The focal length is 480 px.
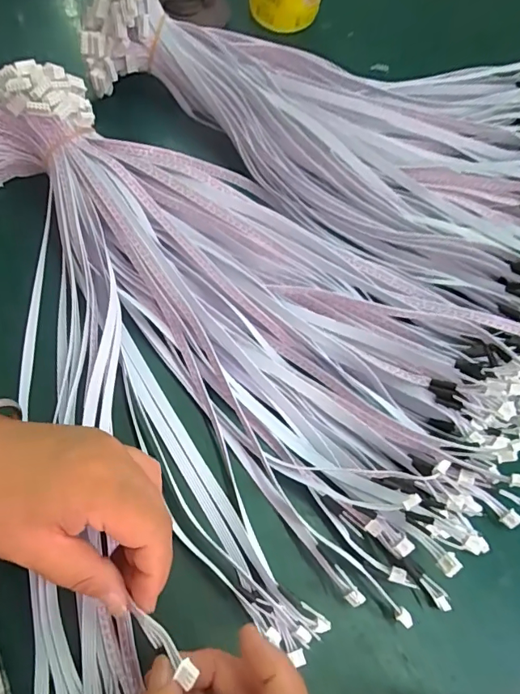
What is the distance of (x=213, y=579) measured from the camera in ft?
0.84

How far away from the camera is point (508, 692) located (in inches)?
9.92

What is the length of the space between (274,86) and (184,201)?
14.7 centimetres

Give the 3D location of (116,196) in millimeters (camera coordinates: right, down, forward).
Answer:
(-98, -96, 327)

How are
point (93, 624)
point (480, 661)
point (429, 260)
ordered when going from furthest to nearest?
point (429, 260)
point (480, 661)
point (93, 624)

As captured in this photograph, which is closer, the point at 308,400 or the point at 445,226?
the point at 308,400

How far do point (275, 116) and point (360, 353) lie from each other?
20.2cm

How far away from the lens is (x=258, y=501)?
28.9cm

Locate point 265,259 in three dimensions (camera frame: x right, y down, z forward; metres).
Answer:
(0.001, -0.056, 0.344)

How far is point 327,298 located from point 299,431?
91mm

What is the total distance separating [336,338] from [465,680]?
0.686 ft

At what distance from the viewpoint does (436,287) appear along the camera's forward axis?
364mm

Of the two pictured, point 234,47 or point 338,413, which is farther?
point 234,47

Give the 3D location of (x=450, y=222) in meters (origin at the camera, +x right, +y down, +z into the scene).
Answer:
(0.136, -0.085, 0.387)

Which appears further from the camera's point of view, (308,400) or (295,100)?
(295,100)

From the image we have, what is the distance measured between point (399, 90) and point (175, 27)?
191 mm

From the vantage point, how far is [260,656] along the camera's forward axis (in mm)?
175

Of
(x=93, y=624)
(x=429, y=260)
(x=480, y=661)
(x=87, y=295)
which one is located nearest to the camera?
(x=93, y=624)

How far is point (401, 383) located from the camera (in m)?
0.31

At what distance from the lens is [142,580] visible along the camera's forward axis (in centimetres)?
19.3

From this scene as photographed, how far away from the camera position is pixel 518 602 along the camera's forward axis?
0.913 feet

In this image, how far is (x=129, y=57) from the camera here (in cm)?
41.1

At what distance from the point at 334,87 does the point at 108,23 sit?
0.18 metres
